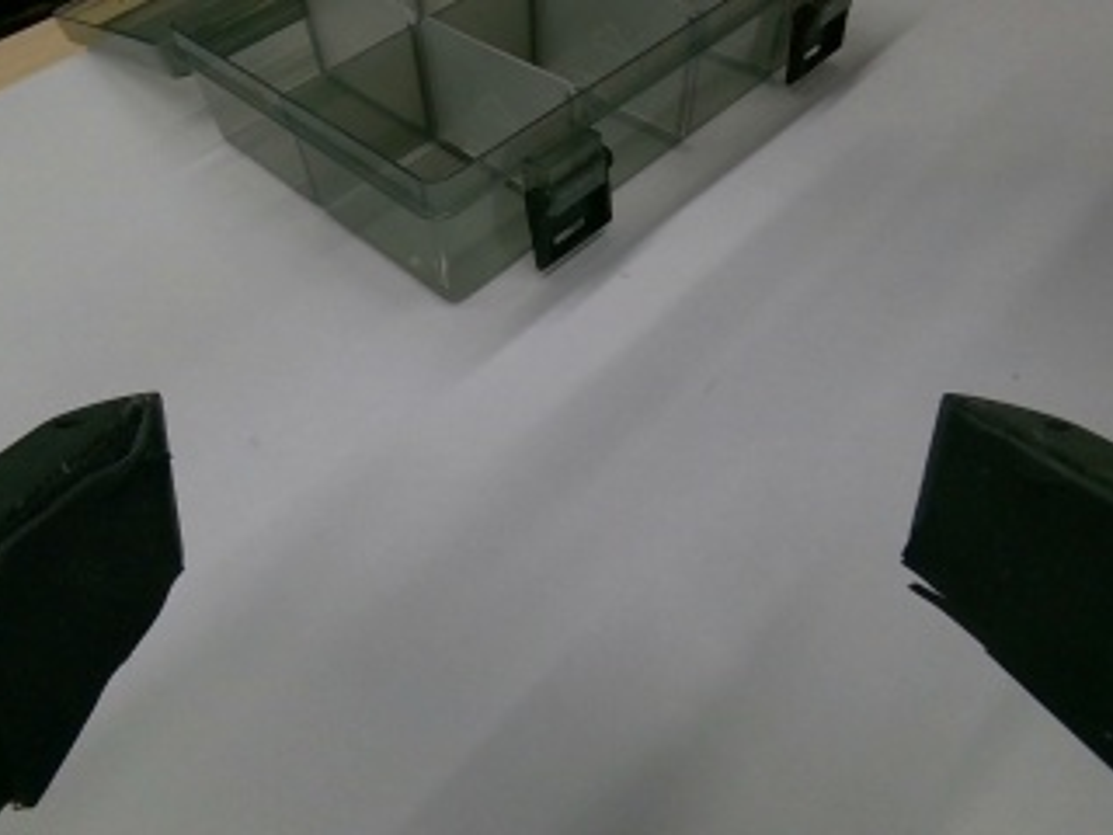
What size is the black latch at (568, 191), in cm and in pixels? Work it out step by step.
Physical size: about 3.0 cm
Edge pixels: (568, 140), (568, 252)
Size in pixels = 252 - 140 = 112 px
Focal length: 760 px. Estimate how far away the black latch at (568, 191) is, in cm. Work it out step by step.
Distance = focal length * physical size / size in pixels = 760 * 3.0 / 112 = 20.4 cm
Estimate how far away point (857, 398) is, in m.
0.178
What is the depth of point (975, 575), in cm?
6.8
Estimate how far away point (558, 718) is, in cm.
14.2
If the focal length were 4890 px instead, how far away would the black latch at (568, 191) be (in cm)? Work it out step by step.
Distance = focal length * physical size / size in pixels = 4890 * 3.0 / 112 = 131.0 cm
